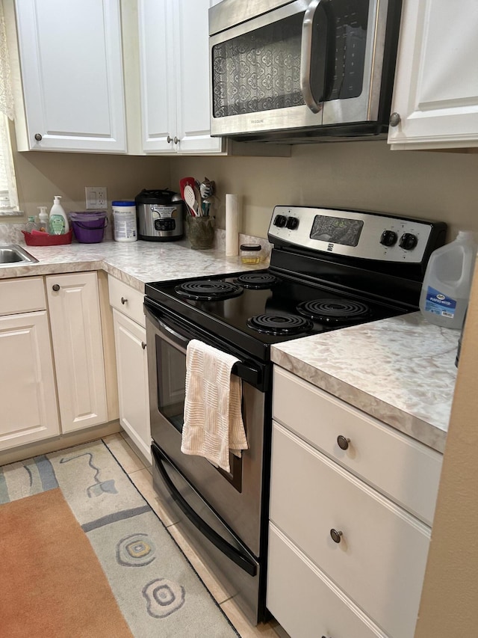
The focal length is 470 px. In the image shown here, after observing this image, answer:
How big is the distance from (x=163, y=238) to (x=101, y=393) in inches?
35.3

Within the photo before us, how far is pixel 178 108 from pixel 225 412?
4.63 feet

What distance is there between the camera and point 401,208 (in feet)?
4.87

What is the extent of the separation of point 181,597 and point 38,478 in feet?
3.01

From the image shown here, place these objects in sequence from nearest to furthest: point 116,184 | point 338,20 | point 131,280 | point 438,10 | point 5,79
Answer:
point 438,10, point 338,20, point 131,280, point 5,79, point 116,184

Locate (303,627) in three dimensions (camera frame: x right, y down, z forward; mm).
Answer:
(161, 770, 1174)

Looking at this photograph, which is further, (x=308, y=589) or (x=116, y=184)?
(x=116, y=184)

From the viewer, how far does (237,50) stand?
1515 millimetres

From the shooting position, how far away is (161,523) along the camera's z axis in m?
1.80

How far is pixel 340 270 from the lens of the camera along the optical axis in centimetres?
161

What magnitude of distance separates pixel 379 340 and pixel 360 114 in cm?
55

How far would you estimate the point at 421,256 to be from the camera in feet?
4.40

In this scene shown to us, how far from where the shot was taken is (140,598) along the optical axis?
4.87 ft

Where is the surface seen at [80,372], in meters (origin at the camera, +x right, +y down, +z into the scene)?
(-0.74, 0.25, 2.19)

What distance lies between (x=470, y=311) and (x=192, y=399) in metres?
0.88

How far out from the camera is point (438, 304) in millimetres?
1248

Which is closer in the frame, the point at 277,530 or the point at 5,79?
the point at 277,530

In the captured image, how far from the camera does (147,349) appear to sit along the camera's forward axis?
1783mm

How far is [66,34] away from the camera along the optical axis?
6.93 feet

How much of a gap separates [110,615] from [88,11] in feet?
7.96

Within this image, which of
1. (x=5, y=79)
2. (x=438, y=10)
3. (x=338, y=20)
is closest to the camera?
(x=438, y=10)

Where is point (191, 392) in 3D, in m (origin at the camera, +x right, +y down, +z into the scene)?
(-0.13, 0.21, 1.33)

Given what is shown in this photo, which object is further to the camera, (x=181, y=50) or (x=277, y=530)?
(x=181, y=50)
